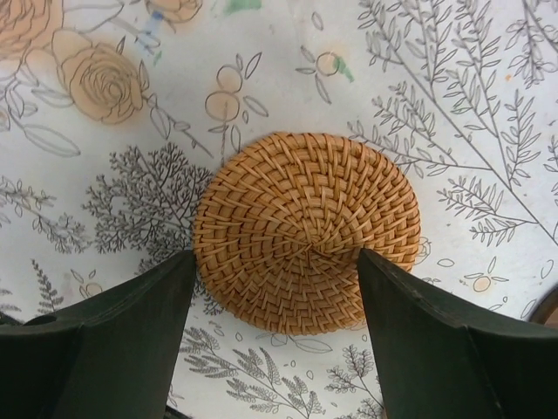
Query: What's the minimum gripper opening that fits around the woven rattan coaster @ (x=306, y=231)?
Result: 3.9 inches
